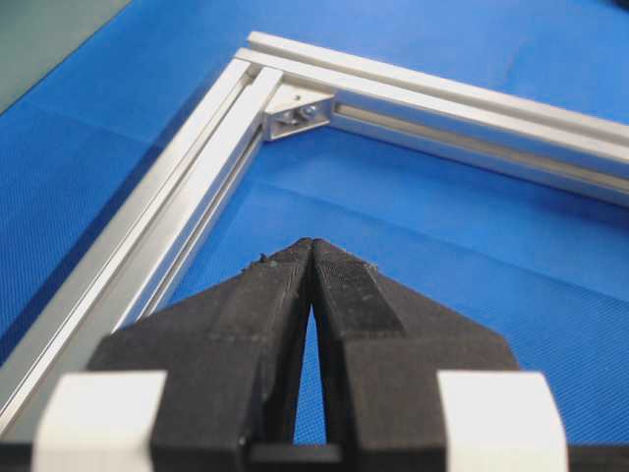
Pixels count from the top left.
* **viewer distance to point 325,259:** 12 cm
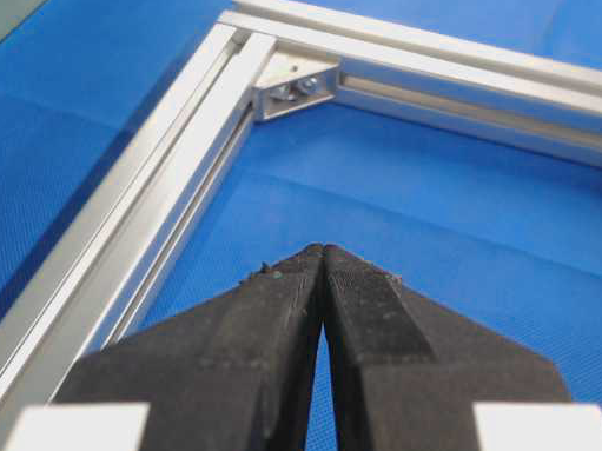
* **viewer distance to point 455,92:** 33 cm
